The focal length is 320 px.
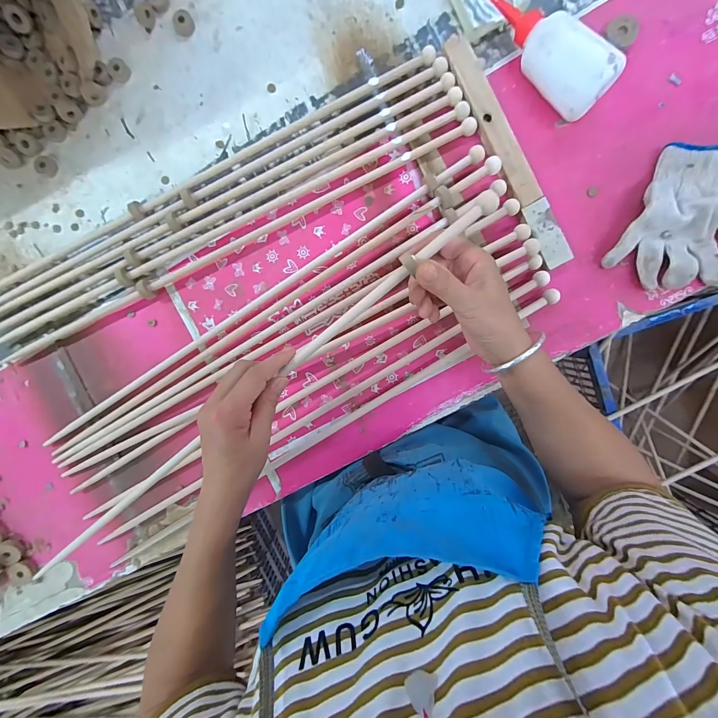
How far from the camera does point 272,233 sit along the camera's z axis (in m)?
0.423

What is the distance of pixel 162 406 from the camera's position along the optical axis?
0.442m

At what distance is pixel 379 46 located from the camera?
39.5 cm

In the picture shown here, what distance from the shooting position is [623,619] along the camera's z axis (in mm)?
175

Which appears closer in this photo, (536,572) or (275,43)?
(536,572)

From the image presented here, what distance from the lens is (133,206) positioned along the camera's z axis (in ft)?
1.340

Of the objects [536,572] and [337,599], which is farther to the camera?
[337,599]

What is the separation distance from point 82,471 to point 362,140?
0.602 metres

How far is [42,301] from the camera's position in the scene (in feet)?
1.462

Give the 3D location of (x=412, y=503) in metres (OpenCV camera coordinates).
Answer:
(0.046, 0.124, 0.273)

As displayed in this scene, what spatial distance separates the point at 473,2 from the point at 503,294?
0.375 m

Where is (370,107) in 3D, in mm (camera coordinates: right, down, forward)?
(15, -314, 399)

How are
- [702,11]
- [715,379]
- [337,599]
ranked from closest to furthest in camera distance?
1. [337,599]
2. [702,11]
3. [715,379]

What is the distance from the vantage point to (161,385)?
0.437 m

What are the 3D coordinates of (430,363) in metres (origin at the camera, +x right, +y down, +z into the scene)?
(0.093, 0.006, 0.417)

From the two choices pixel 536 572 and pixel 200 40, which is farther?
pixel 200 40

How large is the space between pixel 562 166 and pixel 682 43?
180mm

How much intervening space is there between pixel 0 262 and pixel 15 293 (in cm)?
4.9

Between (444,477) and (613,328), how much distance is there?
292mm

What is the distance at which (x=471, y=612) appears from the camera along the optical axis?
196mm

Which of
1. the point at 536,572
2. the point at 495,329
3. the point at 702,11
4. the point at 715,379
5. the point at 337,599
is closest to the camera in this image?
the point at 536,572

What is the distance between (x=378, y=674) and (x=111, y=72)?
0.689m

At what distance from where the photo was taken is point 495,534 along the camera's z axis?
0.766 feet
